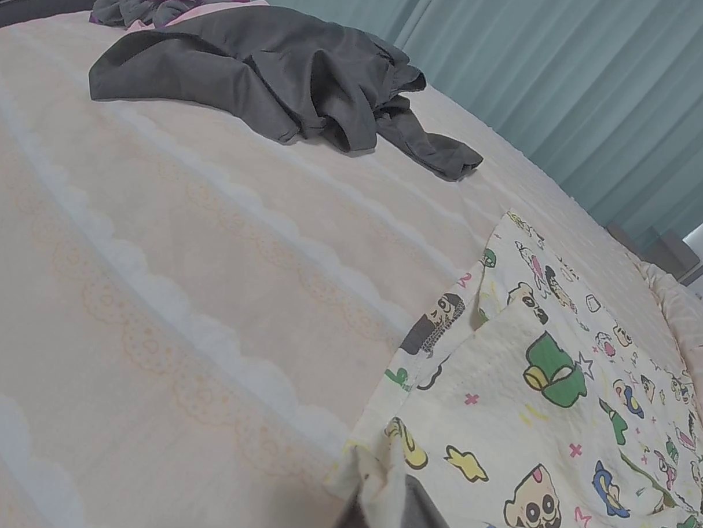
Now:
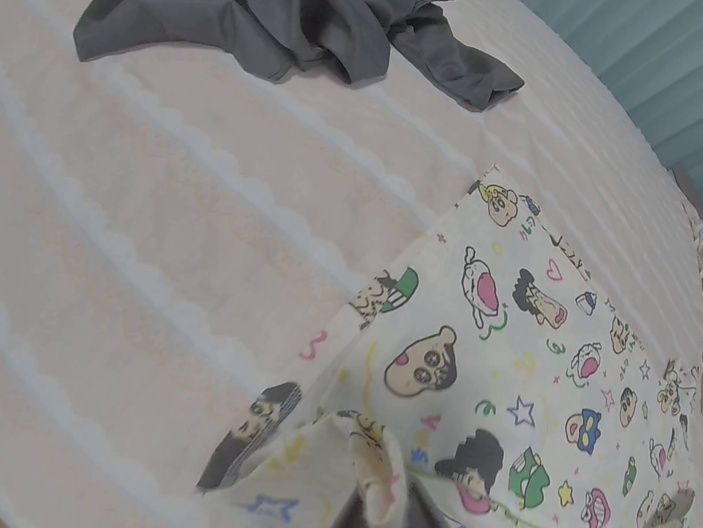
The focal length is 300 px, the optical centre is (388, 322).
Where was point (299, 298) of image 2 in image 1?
[338, 322]
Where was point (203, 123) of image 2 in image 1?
[220, 163]
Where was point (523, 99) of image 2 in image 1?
[482, 174]
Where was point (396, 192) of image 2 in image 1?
[408, 236]
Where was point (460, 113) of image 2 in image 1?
[439, 181]
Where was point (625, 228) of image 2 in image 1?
[589, 273]
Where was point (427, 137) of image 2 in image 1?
[420, 197]
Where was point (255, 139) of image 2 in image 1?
[273, 182]
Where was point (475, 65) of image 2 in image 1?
[442, 145]
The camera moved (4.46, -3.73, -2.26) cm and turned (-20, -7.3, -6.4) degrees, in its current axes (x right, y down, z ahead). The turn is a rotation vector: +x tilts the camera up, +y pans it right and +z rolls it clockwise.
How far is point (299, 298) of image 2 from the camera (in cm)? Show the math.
Match in image 1: (338, 322)
Lens distortion: small
Without the rotation = (338, 322) rotated by (20, 7.3, 6.4) degrees = (381, 210)
Disparity in y = 210 - 298 = -88 px
Pixels from centre = 210 - 322 = -112 px
Depth = (focal length * move down - pixels from centre * move ahead) / disparity = (300 * (-3.73) - (-112) * (-2.26)) / (-88) = (-1119 - 253.12) / (-88) = -1372.12 / (-88) = 15.6 cm
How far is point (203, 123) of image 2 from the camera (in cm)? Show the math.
Match in image 1: (220, 163)
Lens distortion: too large to triangulate
Depth ~ 15.2 cm
